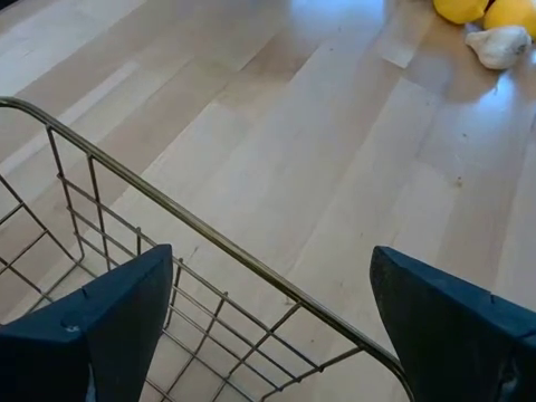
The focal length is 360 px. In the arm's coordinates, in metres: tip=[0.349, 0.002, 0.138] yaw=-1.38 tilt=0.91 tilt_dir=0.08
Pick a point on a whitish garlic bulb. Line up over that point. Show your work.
Whitish garlic bulb: pixel (499, 45)
Where the gripper would land: (218, 352)
Error right in the picture ≈ 0.293 m
Error up in the picture ≈ 0.306 m
Picture right, in the arm's axes = (cos(yaw), sin(yaw)) = (cos(-1.38), sin(-1.38)) = (0.190, -0.982)
Picture up, in the arm's axes = (-sin(yaw), cos(yaw)) = (0.982, 0.190)
Move = error right · picture right + error up · picture up = 0.293 · (0.190, -0.982) + 0.306 · (0.982, 0.190) = (0.356, -0.230) m
Target = tip + move = (0.349, 0.002) + (0.356, -0.230) = (0.705, -0.228) m
Distance to move = √(0.356² + (-0.230)²) = 0.424 m
Lined up before the move (within 0.02 m)? 0.424 ≥ 0.02, so no
